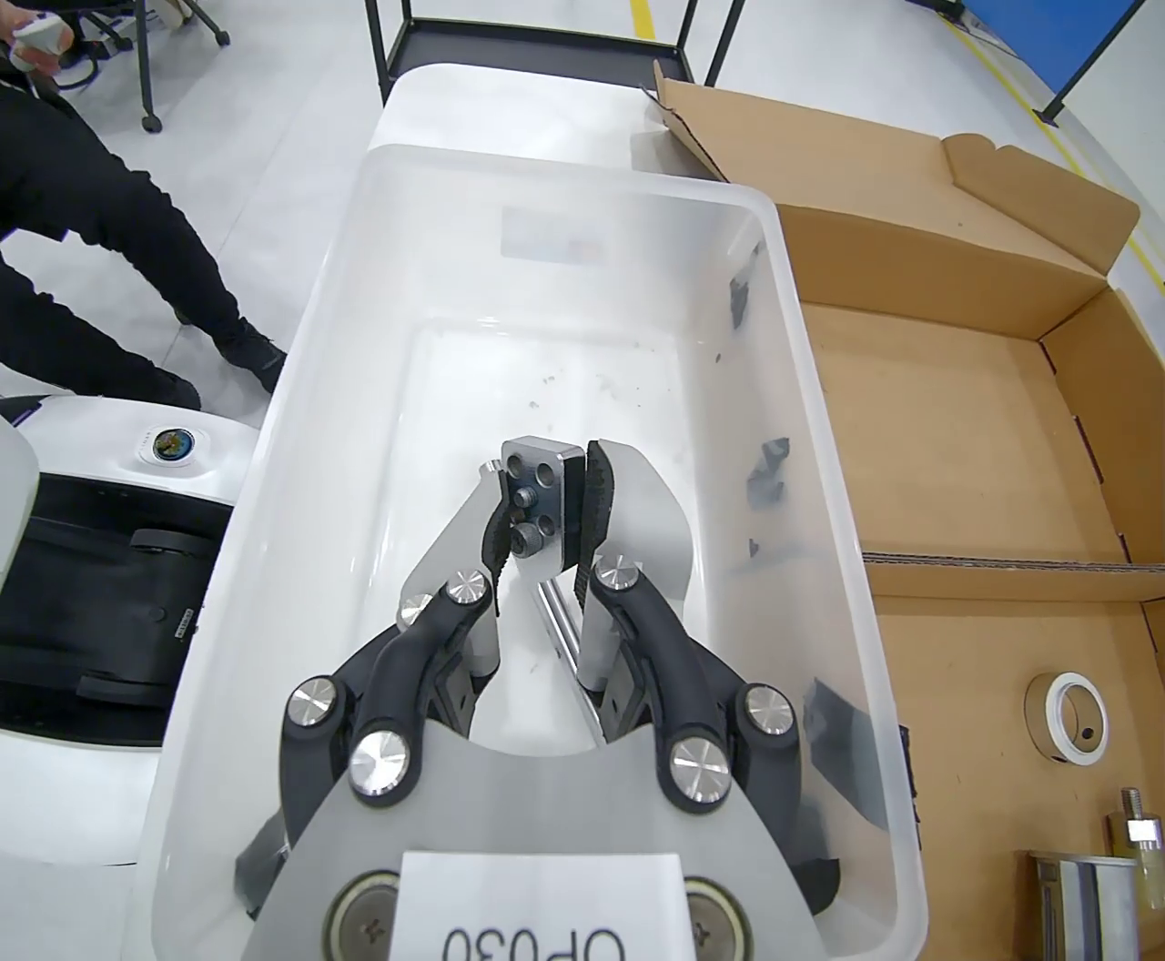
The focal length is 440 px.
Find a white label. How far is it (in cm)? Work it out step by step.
Pixel: (541, 902)
Opposite edges: (396, 906), (687, 906)
Size in pixels = 687 - 396 = 291 px
Real size ≈ 3.2 cm
Depth = focal length · real size / size in pixels = 440 · 3.2 / 291 = 4.8 cm
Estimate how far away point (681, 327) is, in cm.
28.0
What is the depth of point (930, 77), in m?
2.034
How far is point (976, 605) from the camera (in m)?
0.242
